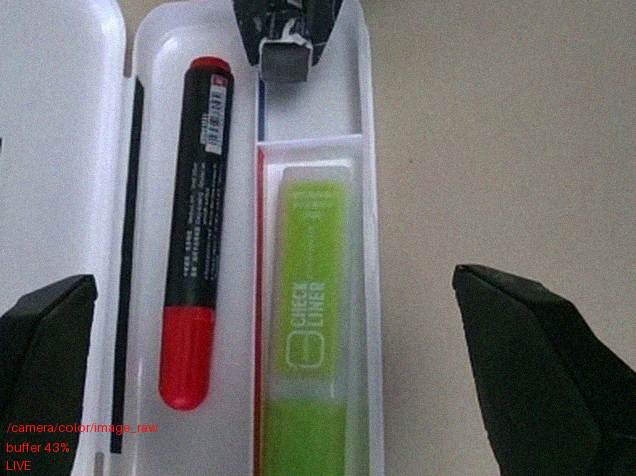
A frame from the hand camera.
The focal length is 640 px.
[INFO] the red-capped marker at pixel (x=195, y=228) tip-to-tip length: 12.6 cm
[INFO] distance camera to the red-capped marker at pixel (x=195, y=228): 21.5 cm
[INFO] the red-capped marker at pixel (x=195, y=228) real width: 1.6 cm
